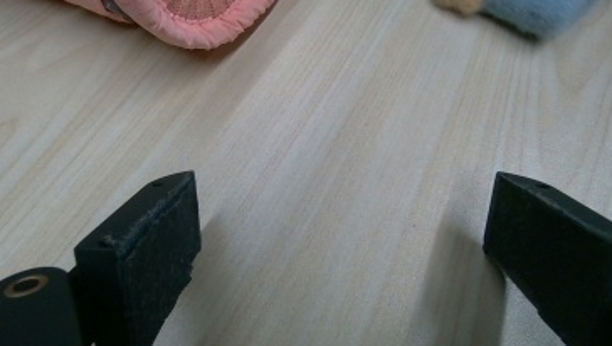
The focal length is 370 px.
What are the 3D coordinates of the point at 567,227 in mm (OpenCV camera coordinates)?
(48, 10, 66)

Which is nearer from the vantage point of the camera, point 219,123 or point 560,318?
point 560,318

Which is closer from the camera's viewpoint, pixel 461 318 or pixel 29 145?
pixel 461 318

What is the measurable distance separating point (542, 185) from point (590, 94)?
77 millimetres

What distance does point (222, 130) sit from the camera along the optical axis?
0.122 meters

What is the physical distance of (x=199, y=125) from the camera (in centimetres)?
12.3

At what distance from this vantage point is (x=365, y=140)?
0.393 feet

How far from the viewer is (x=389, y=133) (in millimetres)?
121

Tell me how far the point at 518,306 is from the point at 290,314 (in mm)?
61

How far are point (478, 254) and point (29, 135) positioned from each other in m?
0.147

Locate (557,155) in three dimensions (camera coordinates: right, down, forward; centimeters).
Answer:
(8.2, -0.6, 11.6)

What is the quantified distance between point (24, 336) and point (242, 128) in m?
0.084

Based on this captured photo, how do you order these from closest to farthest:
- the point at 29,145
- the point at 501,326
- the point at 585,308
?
1. the point at 585,308
2. the point at 501,326
3. the point at 29,145

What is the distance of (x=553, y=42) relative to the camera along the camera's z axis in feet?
0.459

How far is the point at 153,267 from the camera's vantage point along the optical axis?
2.72 inches

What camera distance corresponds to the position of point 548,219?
70 millimetres

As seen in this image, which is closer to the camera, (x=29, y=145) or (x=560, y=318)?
(x=560, y=318)

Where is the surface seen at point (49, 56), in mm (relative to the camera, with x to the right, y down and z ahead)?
(-97, -44, 138)

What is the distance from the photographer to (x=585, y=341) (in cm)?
6.3

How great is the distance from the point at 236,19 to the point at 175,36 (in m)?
0.026

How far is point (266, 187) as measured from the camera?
112mm

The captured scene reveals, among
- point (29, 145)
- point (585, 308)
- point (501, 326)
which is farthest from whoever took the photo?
point (29, 145)

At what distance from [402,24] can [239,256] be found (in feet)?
0.359
